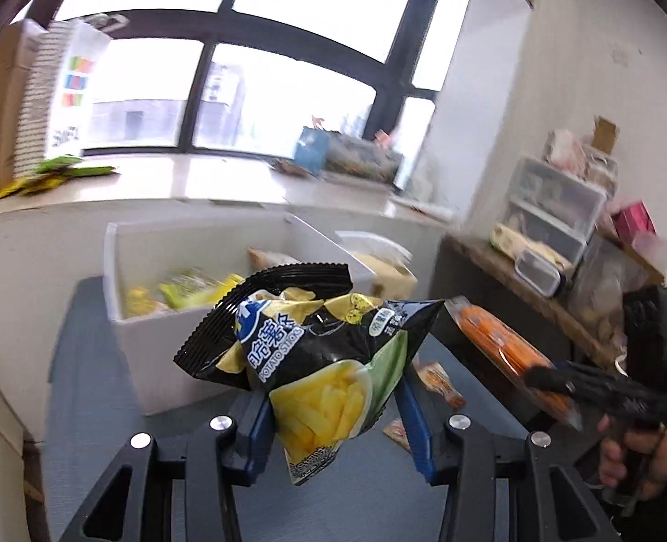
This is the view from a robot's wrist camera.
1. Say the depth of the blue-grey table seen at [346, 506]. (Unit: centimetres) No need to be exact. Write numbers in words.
nineteen centimetres
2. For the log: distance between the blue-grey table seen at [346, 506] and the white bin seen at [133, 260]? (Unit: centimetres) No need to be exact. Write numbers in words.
thirty-nine centimetres
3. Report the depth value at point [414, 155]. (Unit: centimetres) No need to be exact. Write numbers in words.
ninety-seven centimetres
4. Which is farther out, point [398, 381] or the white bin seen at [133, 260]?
the white bin seen at [133, 260]
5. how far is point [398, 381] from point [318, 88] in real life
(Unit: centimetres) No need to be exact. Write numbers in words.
one hundred eleven centimetres
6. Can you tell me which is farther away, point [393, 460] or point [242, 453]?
point [393, 460]
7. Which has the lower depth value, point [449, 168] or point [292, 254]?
point [292, 254]
